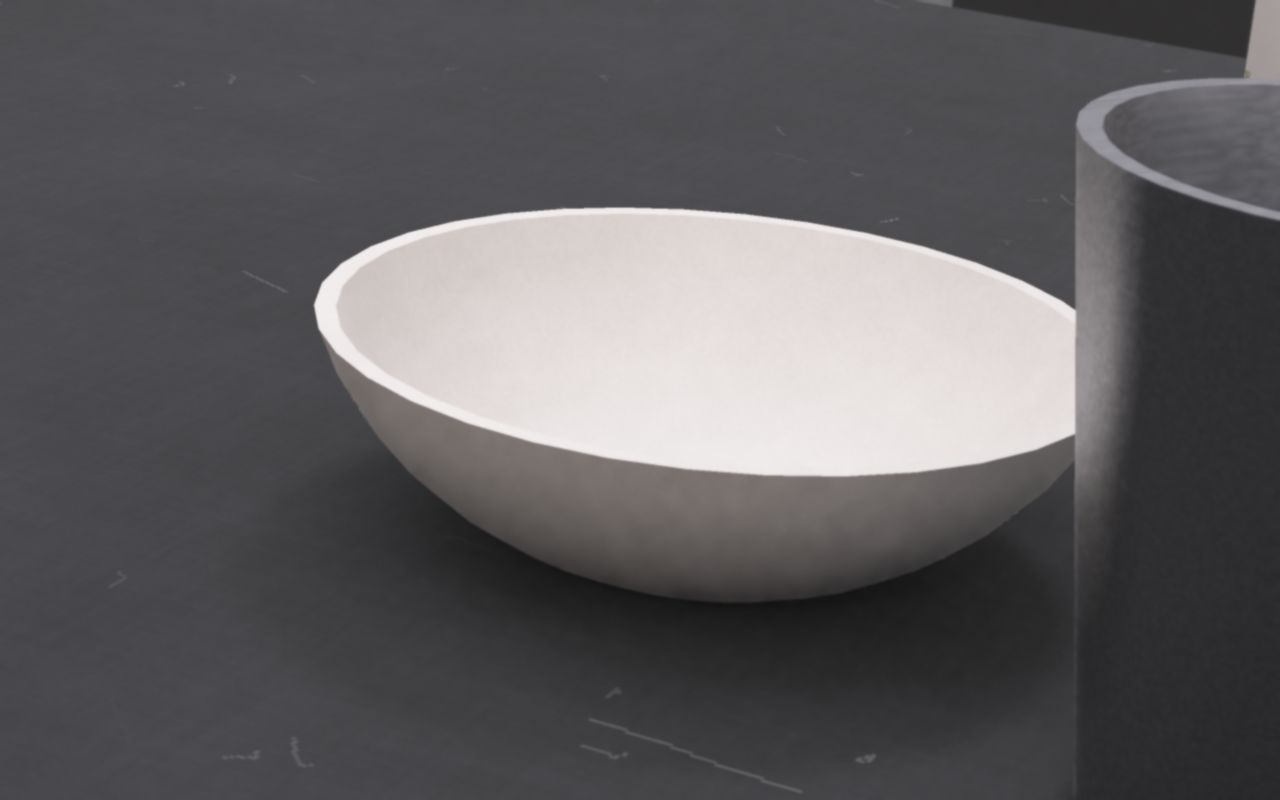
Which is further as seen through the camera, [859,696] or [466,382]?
[466,382]

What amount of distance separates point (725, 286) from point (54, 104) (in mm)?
211

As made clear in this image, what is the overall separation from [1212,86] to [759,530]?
0.261 feet

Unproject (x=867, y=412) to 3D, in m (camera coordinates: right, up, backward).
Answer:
(0.035, -0.002, -0.465)

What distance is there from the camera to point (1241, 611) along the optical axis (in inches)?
12.98

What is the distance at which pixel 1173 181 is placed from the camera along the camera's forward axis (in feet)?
1.053

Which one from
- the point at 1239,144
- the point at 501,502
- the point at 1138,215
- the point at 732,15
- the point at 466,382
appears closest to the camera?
the point at 1138,215

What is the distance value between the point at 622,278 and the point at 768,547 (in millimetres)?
101

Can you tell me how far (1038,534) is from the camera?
0.449 metres

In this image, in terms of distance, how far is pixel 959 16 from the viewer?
0.787 metres

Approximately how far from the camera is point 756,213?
0.599 meters

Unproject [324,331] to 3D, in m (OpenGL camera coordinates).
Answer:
(-0.044, 0.009, -0.413)

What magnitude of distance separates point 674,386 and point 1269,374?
0.167 metres

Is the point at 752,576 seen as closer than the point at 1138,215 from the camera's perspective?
No

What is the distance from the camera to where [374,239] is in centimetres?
56.2

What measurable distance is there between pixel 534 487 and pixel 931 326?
0.103 meters

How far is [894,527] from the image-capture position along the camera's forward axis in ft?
1.274

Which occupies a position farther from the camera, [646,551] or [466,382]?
[466,382]

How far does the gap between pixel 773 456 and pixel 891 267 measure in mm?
38

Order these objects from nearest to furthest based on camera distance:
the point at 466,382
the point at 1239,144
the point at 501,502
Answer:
the point at 1239,144 < the point at 501,502 < the point at 466,382

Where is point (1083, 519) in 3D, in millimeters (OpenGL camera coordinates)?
(52, -14, -350)

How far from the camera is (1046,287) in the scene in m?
0.567

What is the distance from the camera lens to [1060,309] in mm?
450
